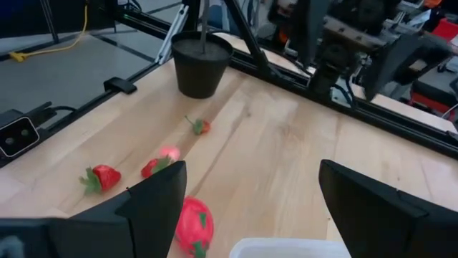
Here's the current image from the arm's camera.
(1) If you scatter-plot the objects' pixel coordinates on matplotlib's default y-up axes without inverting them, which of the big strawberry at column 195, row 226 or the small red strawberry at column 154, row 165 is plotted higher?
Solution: The big strawberry
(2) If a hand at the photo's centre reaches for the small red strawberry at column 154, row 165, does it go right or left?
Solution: Left
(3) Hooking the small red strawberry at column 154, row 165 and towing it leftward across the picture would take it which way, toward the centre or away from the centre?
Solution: Away from the centre
